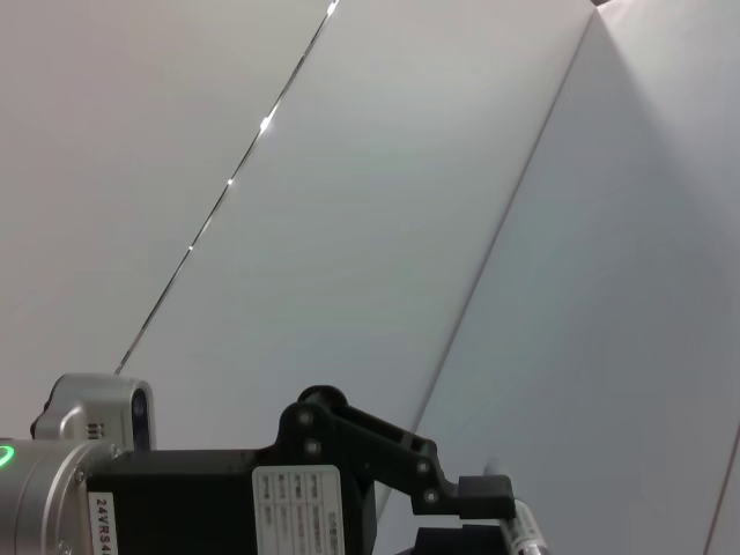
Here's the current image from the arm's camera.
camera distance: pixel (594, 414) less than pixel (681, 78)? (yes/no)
Yes.
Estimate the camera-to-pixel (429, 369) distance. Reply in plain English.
About 92.2 centimeters from the camera.
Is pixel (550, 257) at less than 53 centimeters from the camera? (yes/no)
No.
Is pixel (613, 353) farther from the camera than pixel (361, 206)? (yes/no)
No.
